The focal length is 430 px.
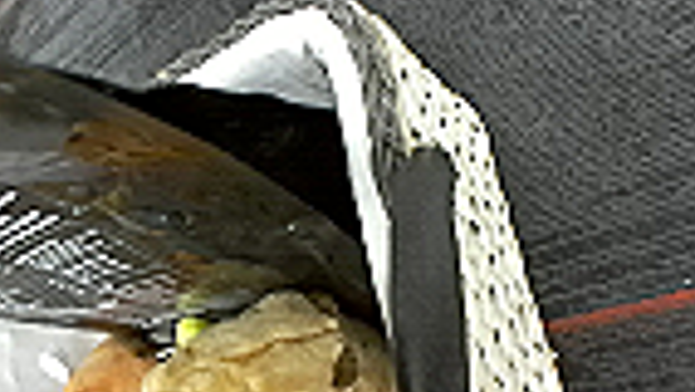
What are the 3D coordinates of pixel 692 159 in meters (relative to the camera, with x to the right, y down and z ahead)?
(0.195, -0.021, 0.244)

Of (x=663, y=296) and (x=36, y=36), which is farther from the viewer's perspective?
(x=36, y=36)

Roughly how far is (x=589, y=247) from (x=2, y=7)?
867 millimetres

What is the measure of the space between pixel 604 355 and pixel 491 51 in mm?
210

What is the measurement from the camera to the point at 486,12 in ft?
1.02

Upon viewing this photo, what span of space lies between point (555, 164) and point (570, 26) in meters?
0.09

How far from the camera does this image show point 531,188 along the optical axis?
11.19 inches

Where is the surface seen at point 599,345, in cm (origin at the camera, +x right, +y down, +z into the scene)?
(15.3, 9.1, 25.7)

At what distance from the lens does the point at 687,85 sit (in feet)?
0.82

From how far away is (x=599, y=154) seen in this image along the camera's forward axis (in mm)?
267

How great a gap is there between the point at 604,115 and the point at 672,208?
0.07m

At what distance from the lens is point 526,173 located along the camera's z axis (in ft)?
0.94

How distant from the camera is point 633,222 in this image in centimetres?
25.5

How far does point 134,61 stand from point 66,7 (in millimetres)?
187

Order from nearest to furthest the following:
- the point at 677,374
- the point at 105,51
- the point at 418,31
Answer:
the point at 677,374, the point at 418,31, the point at 105,51

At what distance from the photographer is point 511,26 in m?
0.30

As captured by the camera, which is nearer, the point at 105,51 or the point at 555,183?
the point at 555,183

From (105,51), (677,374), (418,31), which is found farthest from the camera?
(105,51)

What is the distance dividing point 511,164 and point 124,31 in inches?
18.16

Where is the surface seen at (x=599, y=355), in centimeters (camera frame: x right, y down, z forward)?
(15.3, 9.6, 25.6)

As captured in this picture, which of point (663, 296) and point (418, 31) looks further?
point (418, 31)

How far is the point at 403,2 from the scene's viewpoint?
34.2 centimetres

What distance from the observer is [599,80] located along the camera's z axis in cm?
27.1
